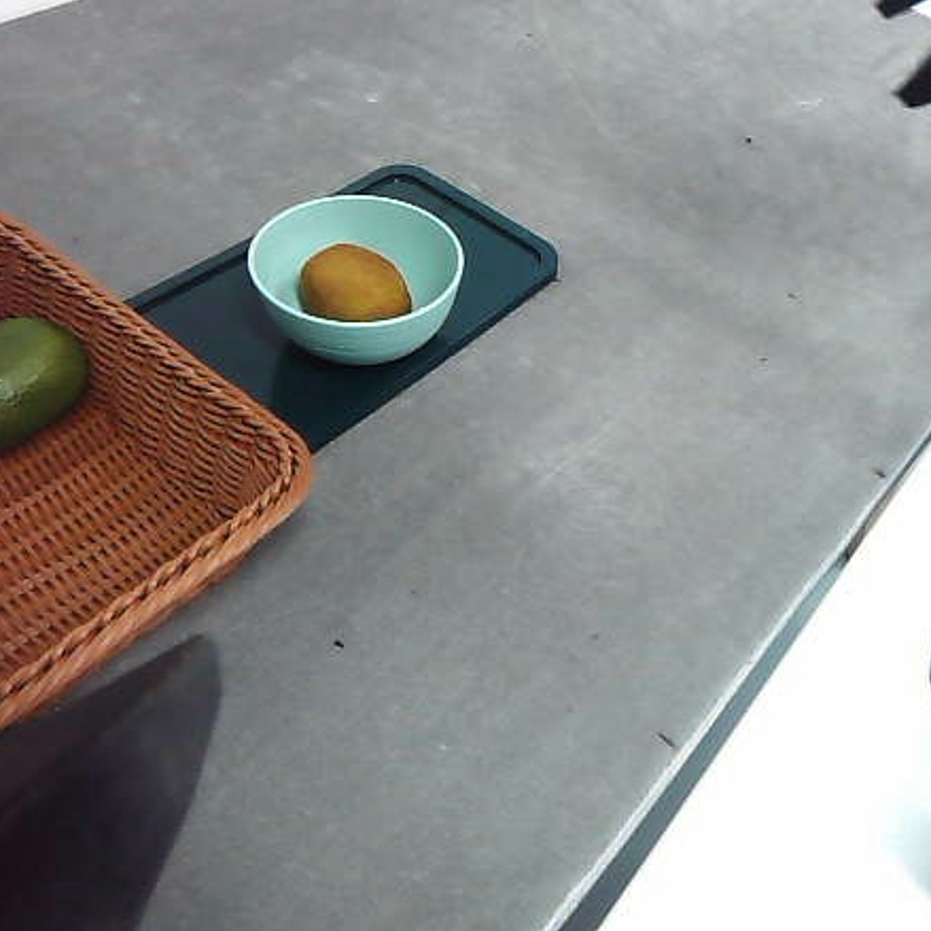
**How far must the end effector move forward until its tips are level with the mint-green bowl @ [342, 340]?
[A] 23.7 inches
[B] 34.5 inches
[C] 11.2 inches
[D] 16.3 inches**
[D]

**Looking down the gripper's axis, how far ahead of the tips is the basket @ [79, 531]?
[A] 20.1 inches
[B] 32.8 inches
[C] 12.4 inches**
[C]

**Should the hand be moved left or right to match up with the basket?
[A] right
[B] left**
[B]

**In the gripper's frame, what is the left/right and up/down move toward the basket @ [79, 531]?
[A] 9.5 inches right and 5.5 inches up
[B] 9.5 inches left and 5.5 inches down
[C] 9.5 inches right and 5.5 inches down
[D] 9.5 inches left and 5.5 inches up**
[B]

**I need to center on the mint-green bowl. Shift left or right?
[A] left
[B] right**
[A]

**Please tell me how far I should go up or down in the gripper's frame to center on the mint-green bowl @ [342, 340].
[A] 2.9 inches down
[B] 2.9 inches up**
[A]

